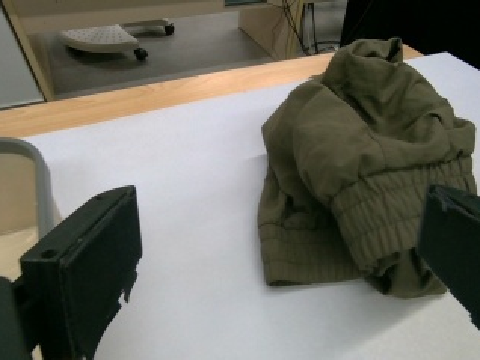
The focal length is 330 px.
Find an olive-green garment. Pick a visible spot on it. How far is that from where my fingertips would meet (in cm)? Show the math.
Where the fingertips would meet: at (271, 202), depth ≈ 11.4 cm
Olive-green garment: at (369, 139), depth ≈ 21.9 cm
Forward = object depth − fingertip depth = 21.9 − 11.4 = 10.5 cm
Right of the fingertips ≈ 7.5 cm
Down from the fingertips ≈ -3.5 cm
Total distance = √(forward² + right² + down²) = √(10.5² + 7.5² + (-3.5)²) = 13.4 cm
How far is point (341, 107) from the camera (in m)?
0.246
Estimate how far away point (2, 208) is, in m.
0.250
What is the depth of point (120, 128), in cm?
37.6
